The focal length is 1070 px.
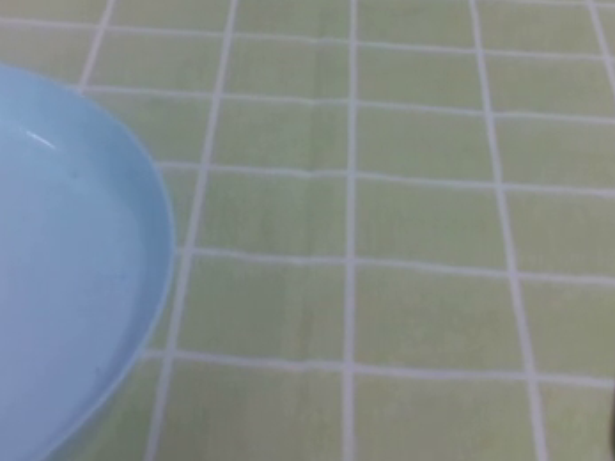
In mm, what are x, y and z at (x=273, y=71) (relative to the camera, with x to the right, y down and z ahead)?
(-13, -62, 417)

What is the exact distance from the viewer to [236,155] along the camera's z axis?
0.378 m

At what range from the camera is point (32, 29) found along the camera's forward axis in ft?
1.415

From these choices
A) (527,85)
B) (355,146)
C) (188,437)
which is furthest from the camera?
(527,85)

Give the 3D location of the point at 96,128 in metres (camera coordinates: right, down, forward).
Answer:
(-0.071, -0.034, 0.358)

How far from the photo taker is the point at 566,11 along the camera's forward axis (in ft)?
1.518

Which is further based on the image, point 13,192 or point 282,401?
point 13,192

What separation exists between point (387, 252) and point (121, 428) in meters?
0.104

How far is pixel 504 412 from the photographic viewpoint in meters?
0.300

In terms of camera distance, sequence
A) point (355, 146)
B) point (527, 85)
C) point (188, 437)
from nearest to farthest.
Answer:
point (188, 437), point (355, 146), point (527, 85)

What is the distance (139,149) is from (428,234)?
9.8 centimetres

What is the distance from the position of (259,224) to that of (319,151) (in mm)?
45

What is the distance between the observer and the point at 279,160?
0.377 meters

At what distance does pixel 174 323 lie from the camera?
318 millimetres

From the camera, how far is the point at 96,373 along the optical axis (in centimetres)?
29.8

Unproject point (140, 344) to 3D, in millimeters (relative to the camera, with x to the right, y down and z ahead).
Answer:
(-45, 31, 293)

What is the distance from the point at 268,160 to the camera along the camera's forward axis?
1.235 ft

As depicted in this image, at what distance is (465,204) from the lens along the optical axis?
0.364 meters

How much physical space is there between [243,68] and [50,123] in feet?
0.283

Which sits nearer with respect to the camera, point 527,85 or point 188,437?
point 188,437

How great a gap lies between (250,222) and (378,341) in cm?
6.3

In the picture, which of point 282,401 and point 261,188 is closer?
point 282,401

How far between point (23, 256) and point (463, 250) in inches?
5.44
